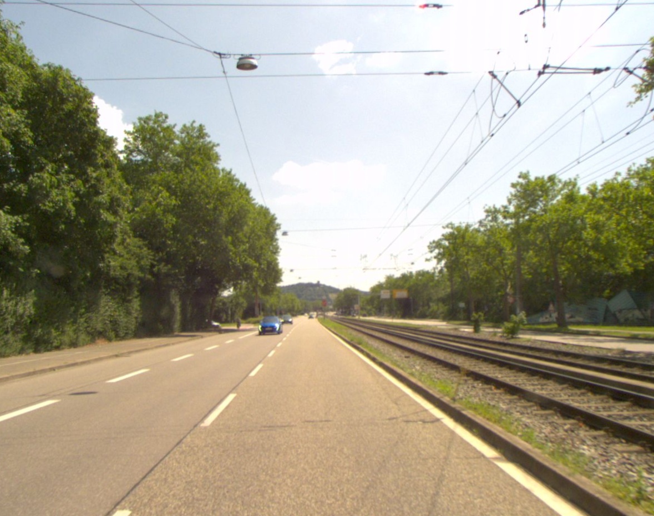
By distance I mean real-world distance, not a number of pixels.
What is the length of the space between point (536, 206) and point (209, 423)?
119ft

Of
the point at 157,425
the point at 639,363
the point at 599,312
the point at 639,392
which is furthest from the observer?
the point at 599,312

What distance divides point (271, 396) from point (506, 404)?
4.51m

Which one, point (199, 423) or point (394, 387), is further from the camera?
point (394, 387)

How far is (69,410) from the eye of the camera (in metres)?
9.11

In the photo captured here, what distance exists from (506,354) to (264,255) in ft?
140

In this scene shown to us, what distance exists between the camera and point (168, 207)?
3687 cm

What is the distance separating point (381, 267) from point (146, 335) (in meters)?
23.7

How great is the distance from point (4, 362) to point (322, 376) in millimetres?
12803

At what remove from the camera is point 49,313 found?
73.6 ft

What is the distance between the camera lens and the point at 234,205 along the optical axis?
138 feet

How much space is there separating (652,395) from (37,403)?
11.9 meters

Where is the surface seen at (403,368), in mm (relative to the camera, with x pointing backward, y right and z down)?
(-13429, 2015, 2996)

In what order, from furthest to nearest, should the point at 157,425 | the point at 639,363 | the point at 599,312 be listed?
the point at 599,312 → the point at 639,363 → the point at 157,425

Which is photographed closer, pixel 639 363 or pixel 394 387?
pixel 394 387

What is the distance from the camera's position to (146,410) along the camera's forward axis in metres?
8.92

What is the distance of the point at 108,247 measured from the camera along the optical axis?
27.2 m

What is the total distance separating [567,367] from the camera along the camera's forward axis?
44.2 feet

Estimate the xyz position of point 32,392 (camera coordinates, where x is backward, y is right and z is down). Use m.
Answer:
(-11.71, -7.23, 3.28)

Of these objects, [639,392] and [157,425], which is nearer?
[157,425]

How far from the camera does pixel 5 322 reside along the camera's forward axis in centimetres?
1897

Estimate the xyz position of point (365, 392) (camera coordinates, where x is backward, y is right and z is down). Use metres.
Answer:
(-10.21, 0.77, 2.78)

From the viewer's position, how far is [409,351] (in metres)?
19.5
